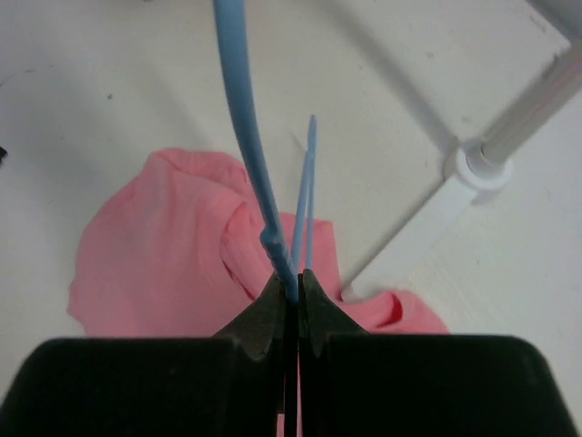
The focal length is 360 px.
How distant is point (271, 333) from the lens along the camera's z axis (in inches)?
3.19

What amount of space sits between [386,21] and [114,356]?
46.8 centimetres

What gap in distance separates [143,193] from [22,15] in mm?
282

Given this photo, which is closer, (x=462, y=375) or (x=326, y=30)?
(x=462, y=375)

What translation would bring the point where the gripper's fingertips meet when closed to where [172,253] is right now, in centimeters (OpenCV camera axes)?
(-8.9, 0.1, 11.6)

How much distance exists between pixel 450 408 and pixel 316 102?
1.218 feet

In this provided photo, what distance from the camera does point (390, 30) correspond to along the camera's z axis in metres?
0.409

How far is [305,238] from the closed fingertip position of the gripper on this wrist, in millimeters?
175

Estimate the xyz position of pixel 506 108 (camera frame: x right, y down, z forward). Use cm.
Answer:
(22.7, -12.1, 38.2)

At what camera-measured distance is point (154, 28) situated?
39.7cm

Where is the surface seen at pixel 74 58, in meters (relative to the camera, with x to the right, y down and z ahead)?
(-0.238, -0.174, 0.381)

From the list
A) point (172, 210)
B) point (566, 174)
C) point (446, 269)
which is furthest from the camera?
point (566, 174)

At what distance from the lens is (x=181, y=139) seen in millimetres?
354

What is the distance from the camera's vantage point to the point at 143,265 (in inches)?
10.08

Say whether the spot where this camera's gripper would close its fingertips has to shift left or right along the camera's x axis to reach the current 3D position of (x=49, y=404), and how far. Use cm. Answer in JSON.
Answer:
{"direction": "left", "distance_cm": 1.9}

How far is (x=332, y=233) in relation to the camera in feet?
1.068

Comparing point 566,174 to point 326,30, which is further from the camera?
point 326,30

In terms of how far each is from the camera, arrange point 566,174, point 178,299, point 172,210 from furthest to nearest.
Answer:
1. point 566,174
2. point 172,210
3. point 178,299

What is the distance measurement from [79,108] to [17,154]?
7.2cm

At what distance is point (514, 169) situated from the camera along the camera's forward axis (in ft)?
1.176

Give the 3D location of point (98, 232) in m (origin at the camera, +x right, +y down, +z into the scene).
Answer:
(-0.165, 0.010, 0.298)

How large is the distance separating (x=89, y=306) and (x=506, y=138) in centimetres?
34.5

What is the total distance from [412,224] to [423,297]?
0.213 feet

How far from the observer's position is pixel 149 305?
0.812ft

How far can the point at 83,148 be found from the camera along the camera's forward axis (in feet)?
1.142

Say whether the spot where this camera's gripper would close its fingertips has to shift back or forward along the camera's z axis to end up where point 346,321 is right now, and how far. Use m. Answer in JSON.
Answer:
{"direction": "back", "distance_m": 0.060}

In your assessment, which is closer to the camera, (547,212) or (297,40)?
(547,212)
